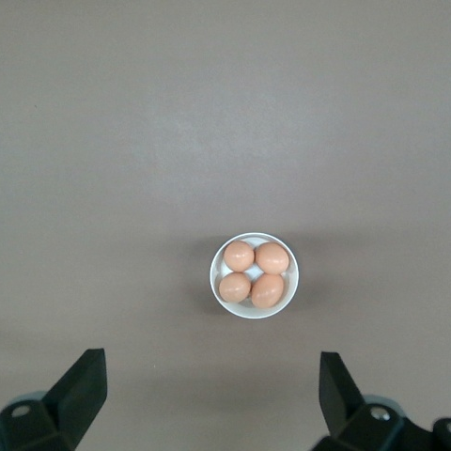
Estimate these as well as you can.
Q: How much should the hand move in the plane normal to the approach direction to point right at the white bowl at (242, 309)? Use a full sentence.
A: To center the white bowl at (242, 309) on the tool axis, the gripper moves 0.018 metres right and 0.096 metres down.
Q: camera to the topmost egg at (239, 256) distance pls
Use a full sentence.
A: The distance from the camera to the topmost egg at (239, 256) is 0.483 metres.
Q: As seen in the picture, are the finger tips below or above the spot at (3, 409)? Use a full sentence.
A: The finger tips appear above the spot at (3, 409) in the picture.
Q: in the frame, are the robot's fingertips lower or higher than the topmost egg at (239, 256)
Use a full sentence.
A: In the frame, the robot's fingertips appear lower than the topmost egg at (239, 256).
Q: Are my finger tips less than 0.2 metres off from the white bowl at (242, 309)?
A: no
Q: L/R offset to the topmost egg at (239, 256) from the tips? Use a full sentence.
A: Compared with the fingertips, the topmost egg at (239, 256) sits off to the side by 0.013 metres right.
